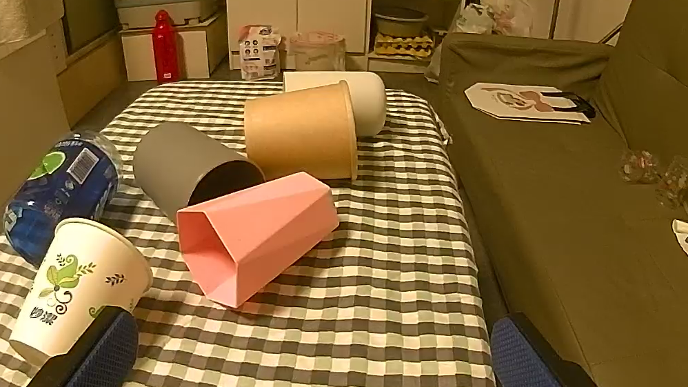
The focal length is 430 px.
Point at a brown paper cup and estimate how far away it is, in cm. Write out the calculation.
Location: (307, 128)
Opposite edges: (246, 140), (355, 130)
Size in pixels = √((355 − 246)² + (140 − 130)²) = 109 px
True size ≈ 8.8 cm
Distance from the camera = focal length × true size / size in pixels = 430 × 8.8 / 109 = 34.7 cm
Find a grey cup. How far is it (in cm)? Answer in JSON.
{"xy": [180, 165], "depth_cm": 28.7}
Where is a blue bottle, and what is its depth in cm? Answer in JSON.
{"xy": [76, 178], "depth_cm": 28.0}
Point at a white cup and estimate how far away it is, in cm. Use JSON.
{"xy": [92, 268], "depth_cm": 20.3}
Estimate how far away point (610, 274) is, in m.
0.545
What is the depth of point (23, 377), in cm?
19.6
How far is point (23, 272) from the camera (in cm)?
26.9
